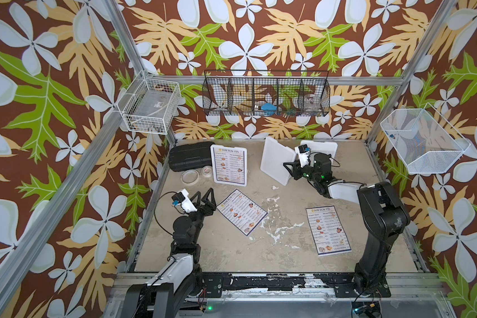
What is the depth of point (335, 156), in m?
0.962
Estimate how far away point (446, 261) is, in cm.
74.3
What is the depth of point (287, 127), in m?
1.203
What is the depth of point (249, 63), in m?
0.905
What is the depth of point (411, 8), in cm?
75.3
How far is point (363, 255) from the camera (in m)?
0.641
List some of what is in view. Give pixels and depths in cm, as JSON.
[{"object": "black wire basket", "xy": [230, 92], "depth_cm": 98.5}, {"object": "black plastic case", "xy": [182, 157], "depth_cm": 106.8}, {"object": "white mesh basket", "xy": [424, 142], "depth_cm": 84.1}, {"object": "white wire basket", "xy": [149, 105], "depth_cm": 86.3}, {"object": "blue object in basket", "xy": [268, 109], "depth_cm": 95.8}, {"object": "black base rail", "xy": [210, 285], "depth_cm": 75.5}]
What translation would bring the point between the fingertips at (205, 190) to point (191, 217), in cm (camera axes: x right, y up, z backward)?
-2.2, -8.2, 9.6
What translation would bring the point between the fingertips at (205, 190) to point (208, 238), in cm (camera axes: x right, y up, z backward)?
-0.2, -21.7, -6.5
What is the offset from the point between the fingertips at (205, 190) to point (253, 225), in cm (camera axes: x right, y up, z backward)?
19.3, -16.8, -8.2
